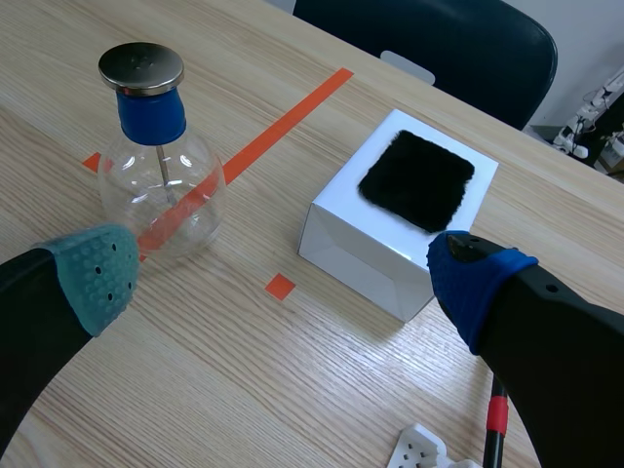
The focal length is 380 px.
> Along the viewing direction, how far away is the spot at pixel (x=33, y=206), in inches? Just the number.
13.1
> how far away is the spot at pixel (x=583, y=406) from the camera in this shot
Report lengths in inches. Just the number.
2.6
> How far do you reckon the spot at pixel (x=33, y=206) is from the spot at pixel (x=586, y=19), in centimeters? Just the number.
166.2
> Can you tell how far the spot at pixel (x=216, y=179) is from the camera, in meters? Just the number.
0.292
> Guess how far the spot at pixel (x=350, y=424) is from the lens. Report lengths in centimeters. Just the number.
28.0
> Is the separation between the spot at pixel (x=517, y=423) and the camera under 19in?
yep
